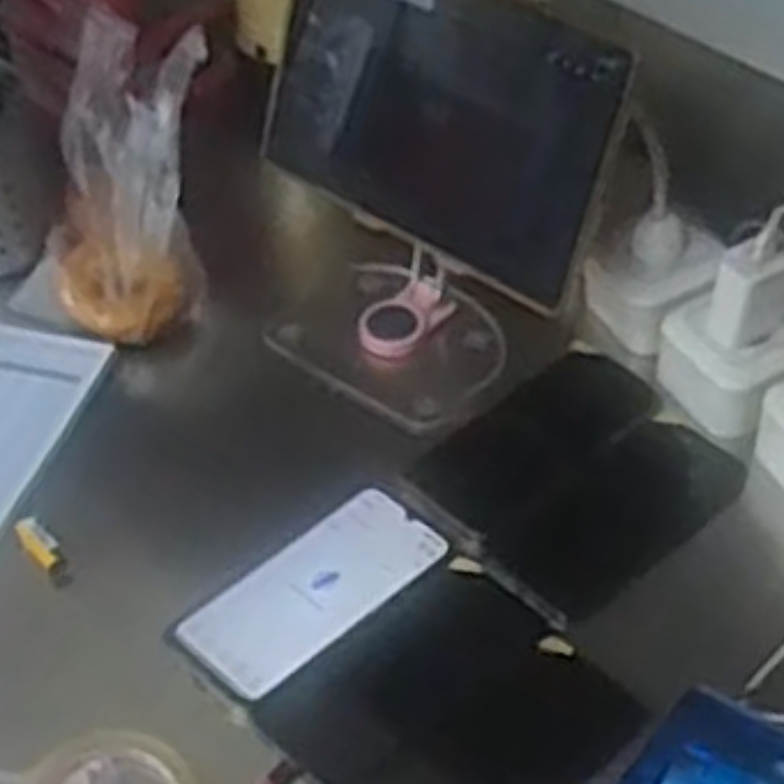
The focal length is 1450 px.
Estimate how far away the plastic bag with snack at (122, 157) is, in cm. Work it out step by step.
Opposite edges: (193, 27), (113, 345)
Actual size parallel to the image plane ≈ 22.5 cm
Size in pixels = √((193 - 113)² + (345 - 27)²) = 328 px
Distance = focal length · actual size / size in pixels = 1450 · 22.5 / 328 = 99.5 cm
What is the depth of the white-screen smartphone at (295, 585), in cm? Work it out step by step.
Opposite edges: (204, 672), (413, 517)
Actual size parallel to the image plane ≈ 15.3 cm
Size in pixels = √((413 - 204)² + (672 - 517)²) = 260 px
Distance = focal length · actual size / size in pixels = 1450 · 15.3 / 260 = 85.3 cm
